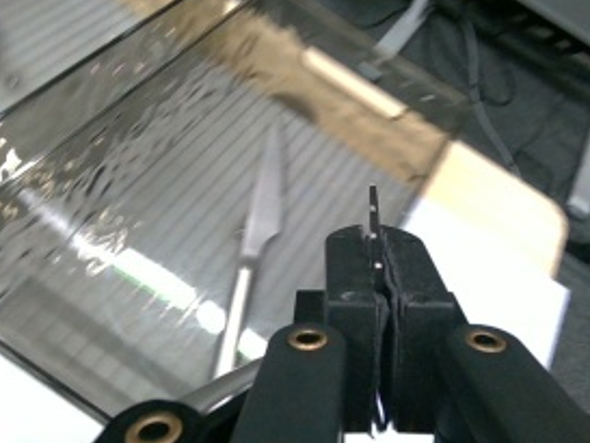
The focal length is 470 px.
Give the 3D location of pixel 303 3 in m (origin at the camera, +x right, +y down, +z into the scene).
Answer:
(0.006, -0.142, 0.308)

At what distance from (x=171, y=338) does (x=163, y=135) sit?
12.5 centimetres

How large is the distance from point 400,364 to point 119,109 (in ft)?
0.695

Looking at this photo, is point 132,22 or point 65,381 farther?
point 132,22

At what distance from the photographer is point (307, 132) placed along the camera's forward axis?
13.72 inches

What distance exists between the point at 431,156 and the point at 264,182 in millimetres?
120

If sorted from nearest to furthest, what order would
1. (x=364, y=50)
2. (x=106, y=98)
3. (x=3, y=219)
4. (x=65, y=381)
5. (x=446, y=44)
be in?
(x=3, y=219) → (x=65, y=381) → (x=106, y=98) → (x=364, y=50) → (x=446, y=44)

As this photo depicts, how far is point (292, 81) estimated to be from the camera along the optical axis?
349 millimetres

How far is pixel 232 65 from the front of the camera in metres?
0.327

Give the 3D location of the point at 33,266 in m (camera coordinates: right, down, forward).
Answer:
(-0.137, 0.024, 0.254)

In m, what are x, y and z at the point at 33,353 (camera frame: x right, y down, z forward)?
(-0.129, 0.066, 0.238)

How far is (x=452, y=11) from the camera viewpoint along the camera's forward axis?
5.542ft

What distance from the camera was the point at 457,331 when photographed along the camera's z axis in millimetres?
70

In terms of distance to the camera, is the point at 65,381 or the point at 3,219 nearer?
the point at 3,219

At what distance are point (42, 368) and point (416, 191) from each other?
0.246 metres

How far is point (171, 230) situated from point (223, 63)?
0.117m

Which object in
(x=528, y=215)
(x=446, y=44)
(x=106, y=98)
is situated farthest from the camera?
(x=446, y=44)

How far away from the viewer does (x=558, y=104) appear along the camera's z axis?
158.5 cm

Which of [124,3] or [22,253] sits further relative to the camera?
[124,3]

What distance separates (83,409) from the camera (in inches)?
9.00

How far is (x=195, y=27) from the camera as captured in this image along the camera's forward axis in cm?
31.1

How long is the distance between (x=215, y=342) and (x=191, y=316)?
0.78 inches

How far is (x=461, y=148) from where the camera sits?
0.378 m
